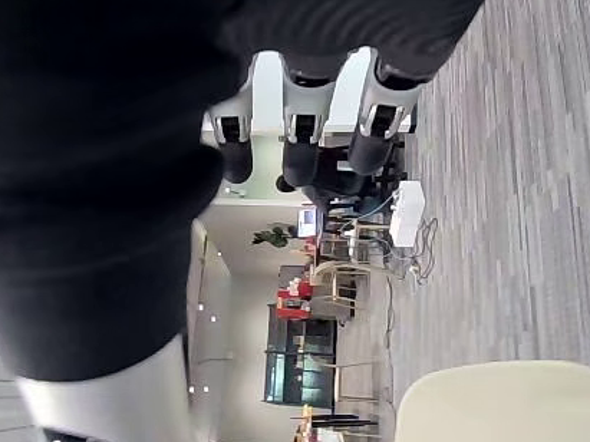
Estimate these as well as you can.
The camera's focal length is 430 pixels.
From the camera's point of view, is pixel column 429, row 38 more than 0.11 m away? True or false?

false

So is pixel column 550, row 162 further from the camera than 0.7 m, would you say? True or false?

true

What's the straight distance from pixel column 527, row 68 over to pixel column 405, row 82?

around 2.02 m

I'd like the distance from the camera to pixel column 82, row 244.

around 0.05 m

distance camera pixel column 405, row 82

around 0.13 m

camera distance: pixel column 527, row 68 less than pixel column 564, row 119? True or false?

false

